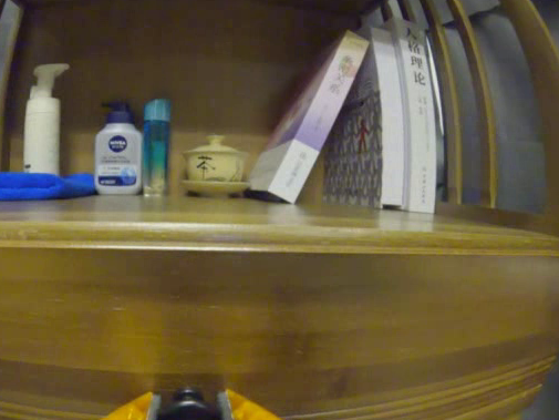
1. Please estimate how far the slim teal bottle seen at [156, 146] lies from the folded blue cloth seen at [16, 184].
18.4 cm.
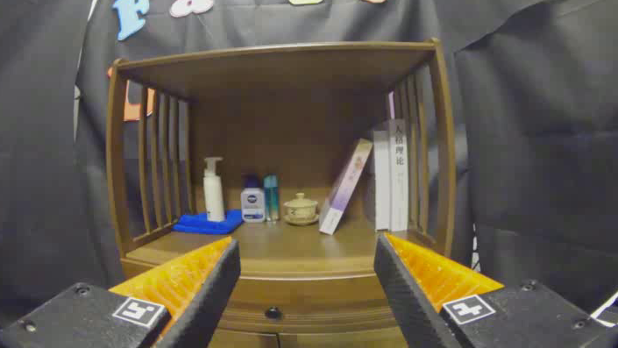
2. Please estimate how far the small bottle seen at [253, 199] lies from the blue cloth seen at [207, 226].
14.9 cm.
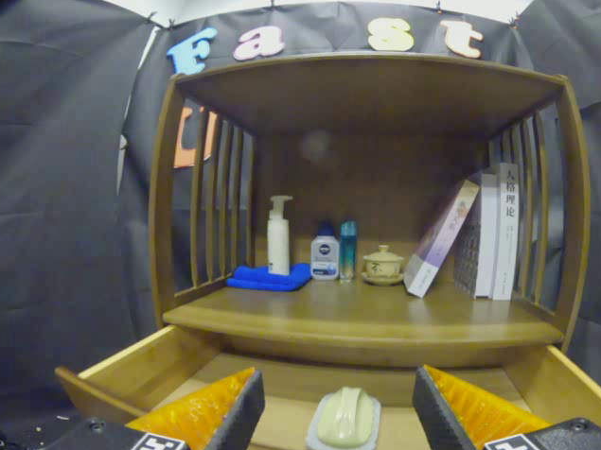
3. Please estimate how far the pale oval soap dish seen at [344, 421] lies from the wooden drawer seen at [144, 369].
24.7 cm.
